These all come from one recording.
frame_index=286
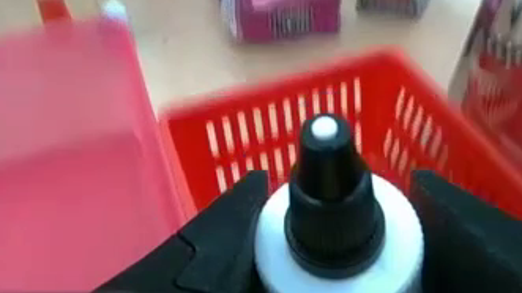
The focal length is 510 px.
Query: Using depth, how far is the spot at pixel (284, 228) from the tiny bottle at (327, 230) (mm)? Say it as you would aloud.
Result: Ten millimetres.
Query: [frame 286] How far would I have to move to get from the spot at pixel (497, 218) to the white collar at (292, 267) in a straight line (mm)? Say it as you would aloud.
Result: Thirty-four millimetres.
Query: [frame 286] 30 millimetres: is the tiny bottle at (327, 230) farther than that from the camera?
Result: Yes.
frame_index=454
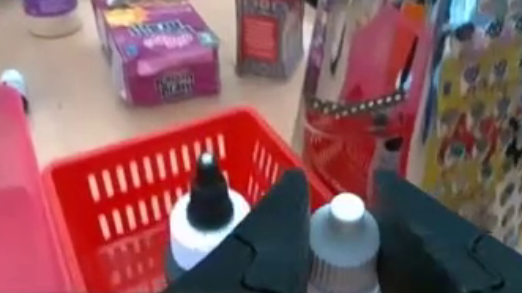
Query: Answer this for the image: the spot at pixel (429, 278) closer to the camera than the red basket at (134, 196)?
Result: Yes.
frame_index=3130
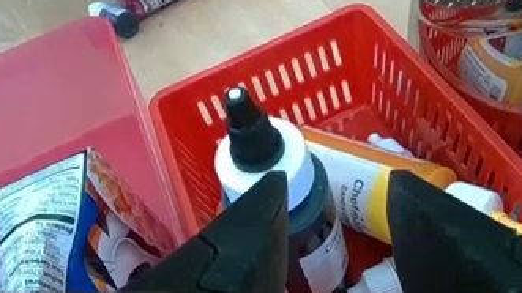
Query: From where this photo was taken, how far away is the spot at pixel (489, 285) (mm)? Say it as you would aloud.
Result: Sixty-three millimetres.
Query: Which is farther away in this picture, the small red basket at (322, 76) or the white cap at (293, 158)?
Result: The small red basket.
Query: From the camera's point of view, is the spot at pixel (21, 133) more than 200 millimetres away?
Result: Yes.
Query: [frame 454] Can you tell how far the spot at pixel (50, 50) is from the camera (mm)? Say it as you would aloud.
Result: Four hundred forty-three millimetres.
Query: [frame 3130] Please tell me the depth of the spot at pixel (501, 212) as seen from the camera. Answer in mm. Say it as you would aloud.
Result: One hundred sixty-six millimetres.
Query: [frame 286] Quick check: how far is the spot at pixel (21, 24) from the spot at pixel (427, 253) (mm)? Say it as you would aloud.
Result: Three hundred fifty-seven millimetres.
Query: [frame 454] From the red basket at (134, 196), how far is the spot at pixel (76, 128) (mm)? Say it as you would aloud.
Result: One hundred seventeen millimetres.
